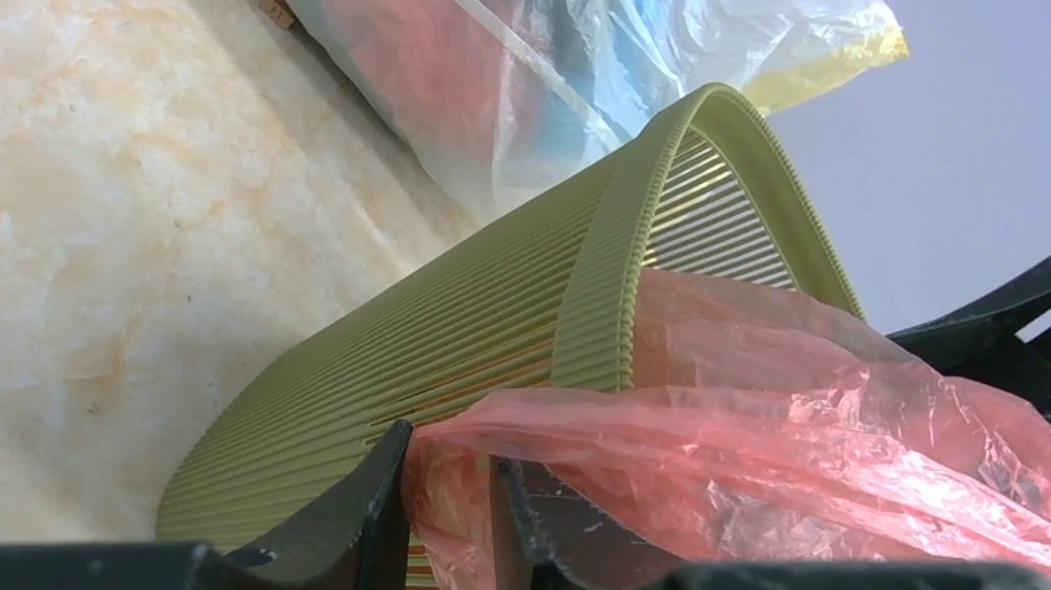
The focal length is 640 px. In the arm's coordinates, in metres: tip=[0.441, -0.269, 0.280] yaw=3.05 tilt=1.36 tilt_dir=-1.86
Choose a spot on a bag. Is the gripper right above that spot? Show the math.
Bag: at (791, 448)
Where the gripper would land: (452, 435)
Error right in the picture: about 0.040 m
Error up in the picture: about -0.007 m
Picture right, in the arm's axes = (cos(yaw), sin(yaw)) = (cos(3.05), sin(3.05)) = (-0.996, 0.091)
Picture up, in the arm's axes = (-sin(yaw), cos(yaw)) = (-0.091, -0.996)
Move = error right * picture right + error up * picture up = 0.040 * (-0.996, 0.091) + (-0.007) * (-0.091, -0.996) = (-0.039, 0.011) m
Target = tip + move = (0.441, -0.269) + (-0.039, 0.011) = (0.402, -0.258) m
Distance to move = sqrt((-0.039)^2 + 0.011^2) = 0.041 m
Lined up (within 0.02 m)? 0.041 >= 0.02, so no
